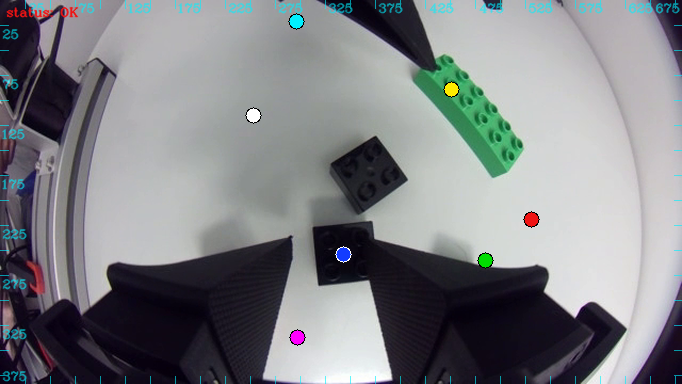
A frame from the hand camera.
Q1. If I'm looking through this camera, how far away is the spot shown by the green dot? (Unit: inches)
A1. About 5.5 inches

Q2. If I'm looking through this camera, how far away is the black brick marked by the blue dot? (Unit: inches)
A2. About 4.7 inches

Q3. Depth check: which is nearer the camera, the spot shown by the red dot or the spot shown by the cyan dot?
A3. The spot shown by the red dot

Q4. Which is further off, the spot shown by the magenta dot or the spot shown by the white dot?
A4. The spot shown by the white dot

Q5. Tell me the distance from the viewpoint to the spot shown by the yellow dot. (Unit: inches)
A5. About 5.6 inches

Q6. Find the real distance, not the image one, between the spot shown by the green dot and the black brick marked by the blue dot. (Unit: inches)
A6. About 4.1 inches

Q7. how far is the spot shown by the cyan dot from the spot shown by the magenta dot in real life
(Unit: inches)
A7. About 9.5 inches

